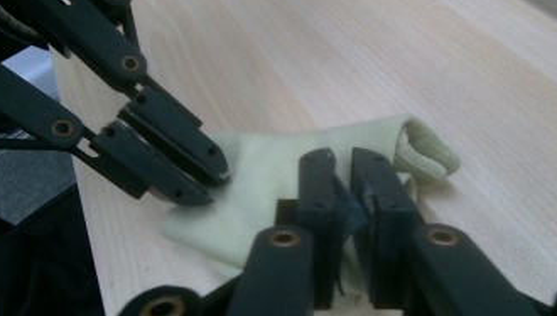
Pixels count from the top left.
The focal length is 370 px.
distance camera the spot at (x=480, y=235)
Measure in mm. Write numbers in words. One hundred fifteen millimetres
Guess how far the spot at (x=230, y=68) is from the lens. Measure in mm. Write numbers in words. One hundred eighty-nine millimetres
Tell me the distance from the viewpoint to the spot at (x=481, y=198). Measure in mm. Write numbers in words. One hundred twenty millimetres
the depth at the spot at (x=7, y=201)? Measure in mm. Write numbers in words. One thousand one hundred forty-nine millimetres
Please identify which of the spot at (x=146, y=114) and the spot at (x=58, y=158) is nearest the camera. The spot at (x=146, y=114)
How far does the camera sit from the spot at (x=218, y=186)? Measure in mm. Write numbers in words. One hundred eighteen millimetres
